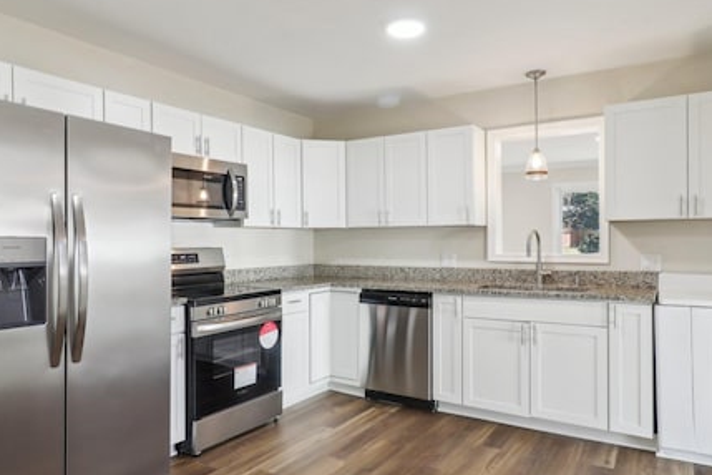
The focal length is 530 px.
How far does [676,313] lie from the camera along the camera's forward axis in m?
2.97

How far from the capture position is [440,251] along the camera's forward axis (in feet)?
15.0

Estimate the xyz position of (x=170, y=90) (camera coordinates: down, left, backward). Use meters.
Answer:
(-1.05, 1.33, -3.81)

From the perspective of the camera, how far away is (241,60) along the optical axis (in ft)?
11.8

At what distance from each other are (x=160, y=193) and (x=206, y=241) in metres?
1.47

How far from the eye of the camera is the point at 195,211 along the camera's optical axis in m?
3.43

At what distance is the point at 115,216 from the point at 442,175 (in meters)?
2.61

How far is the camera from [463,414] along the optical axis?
3.77 metres

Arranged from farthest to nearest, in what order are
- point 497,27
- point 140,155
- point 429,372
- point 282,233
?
point 282,233 > point 429,372 > point 497,27 > point 140,155

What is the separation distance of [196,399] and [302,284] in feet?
4.42

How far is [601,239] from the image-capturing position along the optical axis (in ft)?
12.7

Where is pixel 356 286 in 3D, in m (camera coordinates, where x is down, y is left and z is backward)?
(0.39, 0.00, -4.18)

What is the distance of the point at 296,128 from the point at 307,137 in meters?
0.18

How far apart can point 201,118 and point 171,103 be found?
36 cm

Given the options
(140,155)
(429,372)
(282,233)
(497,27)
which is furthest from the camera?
(282,233)

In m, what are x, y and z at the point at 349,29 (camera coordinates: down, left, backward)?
(-1.20, 0.04, -3.07)

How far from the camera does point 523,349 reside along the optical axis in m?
3.49

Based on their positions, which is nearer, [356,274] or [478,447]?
[478,447]

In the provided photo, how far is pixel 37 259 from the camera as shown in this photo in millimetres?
2109

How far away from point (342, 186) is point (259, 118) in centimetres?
93

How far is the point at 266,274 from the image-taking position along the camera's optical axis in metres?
4.63

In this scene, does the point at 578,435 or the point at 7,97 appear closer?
the point at 7,97

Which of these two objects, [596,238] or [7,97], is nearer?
[7,97]
